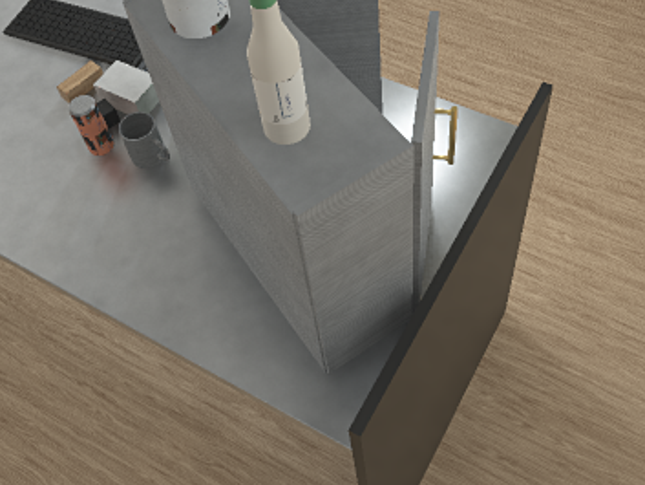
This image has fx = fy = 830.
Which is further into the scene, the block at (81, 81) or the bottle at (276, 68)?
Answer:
block
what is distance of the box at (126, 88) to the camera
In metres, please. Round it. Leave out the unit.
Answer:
1.7
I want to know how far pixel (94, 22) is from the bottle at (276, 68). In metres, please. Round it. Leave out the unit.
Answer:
1.1
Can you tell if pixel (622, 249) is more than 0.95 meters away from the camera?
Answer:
Yes.
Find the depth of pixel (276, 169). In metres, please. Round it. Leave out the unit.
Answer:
1.0
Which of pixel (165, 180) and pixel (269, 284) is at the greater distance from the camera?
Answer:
pixel (165, 180)
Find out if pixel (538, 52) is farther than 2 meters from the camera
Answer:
Yes.
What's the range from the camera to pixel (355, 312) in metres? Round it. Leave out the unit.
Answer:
1.3
